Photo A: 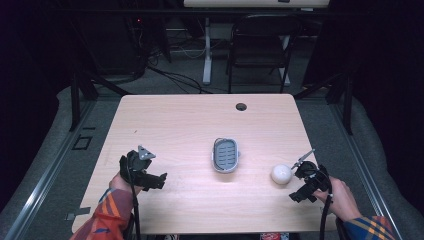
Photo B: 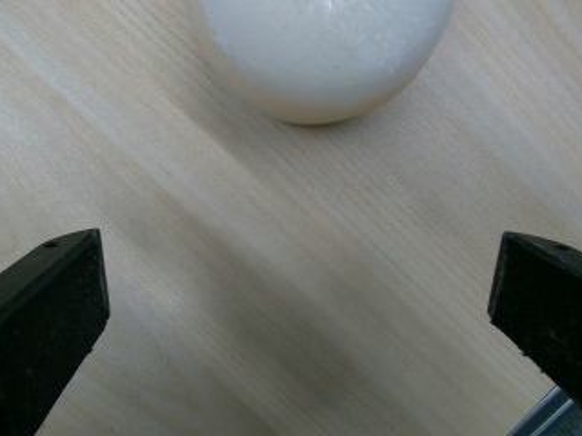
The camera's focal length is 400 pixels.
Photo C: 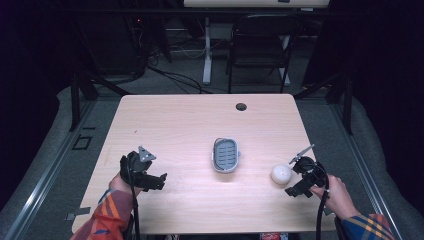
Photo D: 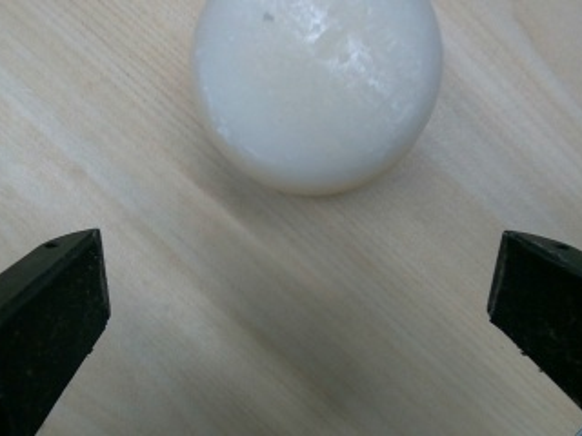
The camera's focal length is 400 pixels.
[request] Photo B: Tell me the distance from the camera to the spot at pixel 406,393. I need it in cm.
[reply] 14 cm.
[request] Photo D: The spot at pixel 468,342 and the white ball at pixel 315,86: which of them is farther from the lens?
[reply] the spot at pixel 468,342
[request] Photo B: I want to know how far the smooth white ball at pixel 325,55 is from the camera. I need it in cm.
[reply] About 9 cm.
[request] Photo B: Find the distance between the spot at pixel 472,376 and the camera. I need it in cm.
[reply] Close to 14 cm.
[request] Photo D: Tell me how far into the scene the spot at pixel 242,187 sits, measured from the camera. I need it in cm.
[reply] About 14 cm from the camera.
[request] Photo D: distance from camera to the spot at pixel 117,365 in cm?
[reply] Close to 14 cm.
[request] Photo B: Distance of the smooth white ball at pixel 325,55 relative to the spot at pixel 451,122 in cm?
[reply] Around 6 cm, point to point.
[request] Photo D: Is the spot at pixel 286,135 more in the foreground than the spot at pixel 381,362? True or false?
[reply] true
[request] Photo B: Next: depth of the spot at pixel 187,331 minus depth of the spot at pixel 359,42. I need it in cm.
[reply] Estimated 5 cm.
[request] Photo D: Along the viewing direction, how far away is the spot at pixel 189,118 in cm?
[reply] The depth is 13 cm.
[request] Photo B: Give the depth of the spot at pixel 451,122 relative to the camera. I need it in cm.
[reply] 13 cm.
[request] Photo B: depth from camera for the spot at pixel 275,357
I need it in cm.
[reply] Close to 14 cm.
